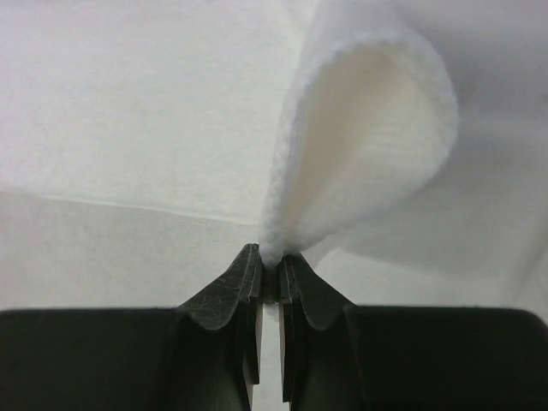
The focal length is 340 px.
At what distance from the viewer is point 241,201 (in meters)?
0.330

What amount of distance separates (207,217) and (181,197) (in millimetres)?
34

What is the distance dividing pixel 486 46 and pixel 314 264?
0.224 metres

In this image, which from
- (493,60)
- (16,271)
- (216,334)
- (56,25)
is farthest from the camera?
(16,271)

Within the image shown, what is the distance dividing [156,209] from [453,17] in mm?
312

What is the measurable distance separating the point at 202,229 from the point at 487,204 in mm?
263

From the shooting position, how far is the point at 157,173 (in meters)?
0.343

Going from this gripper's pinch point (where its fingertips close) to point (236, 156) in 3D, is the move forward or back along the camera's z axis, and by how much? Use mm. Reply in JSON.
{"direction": "forward", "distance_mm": 163}

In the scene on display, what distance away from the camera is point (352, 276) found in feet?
1.077

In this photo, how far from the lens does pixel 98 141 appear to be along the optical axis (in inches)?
13.74

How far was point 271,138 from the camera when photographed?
0.971ft

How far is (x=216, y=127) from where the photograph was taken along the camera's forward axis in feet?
1.006

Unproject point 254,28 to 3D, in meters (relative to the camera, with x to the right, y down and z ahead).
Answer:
(-0.014, -0.139, 0.265)

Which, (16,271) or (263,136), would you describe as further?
(16,271)

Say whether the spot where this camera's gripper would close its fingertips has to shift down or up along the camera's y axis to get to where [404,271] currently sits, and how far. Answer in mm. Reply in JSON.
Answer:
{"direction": "down", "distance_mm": 44}

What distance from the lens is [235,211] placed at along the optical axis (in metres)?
0.336

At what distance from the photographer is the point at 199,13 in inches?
10.70

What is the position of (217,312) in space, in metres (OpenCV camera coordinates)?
(-0.012, 0.024, 0.073)

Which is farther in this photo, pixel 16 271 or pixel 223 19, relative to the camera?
pixel 16 271

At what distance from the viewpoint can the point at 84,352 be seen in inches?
1.20

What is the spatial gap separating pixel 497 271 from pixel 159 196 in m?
0.326

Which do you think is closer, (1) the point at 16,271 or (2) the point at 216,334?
(2) the point at 216,334

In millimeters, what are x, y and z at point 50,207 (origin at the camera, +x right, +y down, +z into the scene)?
(-271, 4, 407)

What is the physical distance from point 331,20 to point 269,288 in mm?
207

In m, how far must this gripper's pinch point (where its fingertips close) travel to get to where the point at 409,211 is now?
0.184

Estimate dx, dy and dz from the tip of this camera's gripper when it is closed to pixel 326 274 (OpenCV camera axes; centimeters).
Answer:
(5.7, 5.1, 18.6)

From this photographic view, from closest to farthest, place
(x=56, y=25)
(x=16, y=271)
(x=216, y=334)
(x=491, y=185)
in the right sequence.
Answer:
(x=216, y=334) → (x=491, y=185) → (x=56, y=25) → (x=16, y=271)
